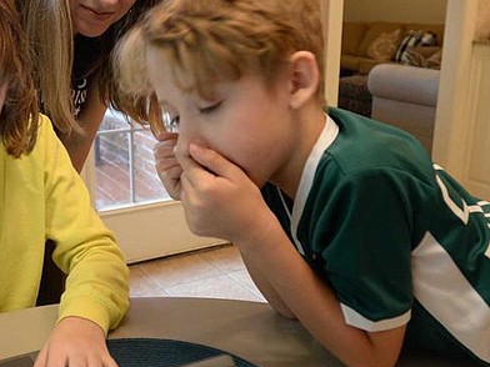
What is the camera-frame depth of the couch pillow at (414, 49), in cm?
537.5
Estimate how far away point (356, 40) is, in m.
6.336
